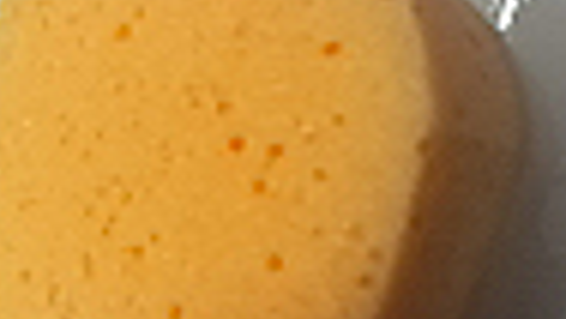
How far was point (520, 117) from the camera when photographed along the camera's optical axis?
116 millimetres

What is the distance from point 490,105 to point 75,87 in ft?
0.26

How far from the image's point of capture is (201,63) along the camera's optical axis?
9.0 centimetres

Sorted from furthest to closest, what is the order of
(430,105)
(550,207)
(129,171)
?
(550,207), (129,171), (430,105)

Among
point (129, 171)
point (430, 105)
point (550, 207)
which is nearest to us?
point (430, 105)

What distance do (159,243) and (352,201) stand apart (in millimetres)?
36

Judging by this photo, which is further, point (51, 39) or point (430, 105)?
point (51, 39)

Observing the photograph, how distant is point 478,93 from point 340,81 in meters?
0.03

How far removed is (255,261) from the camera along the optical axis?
8.3 centimetres

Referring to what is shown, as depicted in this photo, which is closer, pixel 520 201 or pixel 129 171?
pixel 129 171

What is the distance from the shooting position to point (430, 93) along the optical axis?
0.08 meters

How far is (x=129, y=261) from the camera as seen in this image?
9.6 centimetres

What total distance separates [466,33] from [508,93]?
2.0 cm

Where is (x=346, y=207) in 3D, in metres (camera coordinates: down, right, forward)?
(0.007, 0.009, 0.077)

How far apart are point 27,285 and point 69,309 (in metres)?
0.02

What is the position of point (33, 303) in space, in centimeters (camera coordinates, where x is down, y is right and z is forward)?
(3.3, -5.5, 10.9)

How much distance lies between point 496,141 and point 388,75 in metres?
0.04

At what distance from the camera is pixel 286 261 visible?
81mm

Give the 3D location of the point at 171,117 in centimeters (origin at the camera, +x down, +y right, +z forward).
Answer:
(-0.8, -2.0, 9.2)

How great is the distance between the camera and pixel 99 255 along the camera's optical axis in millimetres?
100

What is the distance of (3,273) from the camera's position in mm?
116

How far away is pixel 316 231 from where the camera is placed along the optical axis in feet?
0.26
